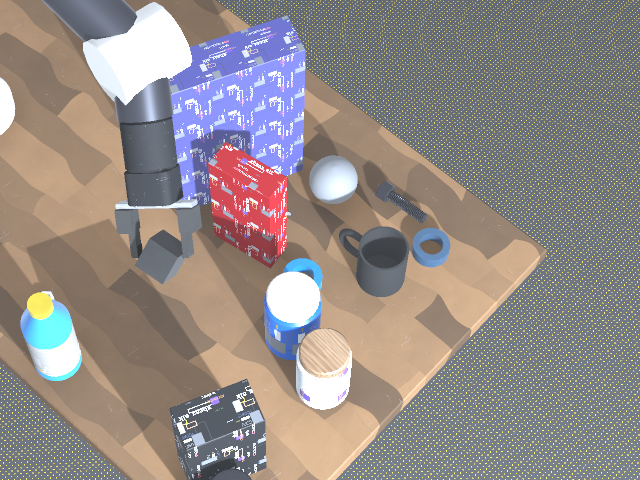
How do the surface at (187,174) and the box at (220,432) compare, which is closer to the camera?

The box at (220,432)

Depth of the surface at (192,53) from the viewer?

Around 1.73m

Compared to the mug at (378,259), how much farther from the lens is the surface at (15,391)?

Around 0.85m

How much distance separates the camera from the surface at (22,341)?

Around 1.85m

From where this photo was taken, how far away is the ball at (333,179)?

Around 1.91m

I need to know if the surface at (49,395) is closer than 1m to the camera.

No

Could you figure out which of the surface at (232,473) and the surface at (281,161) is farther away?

The surface at (281,161)

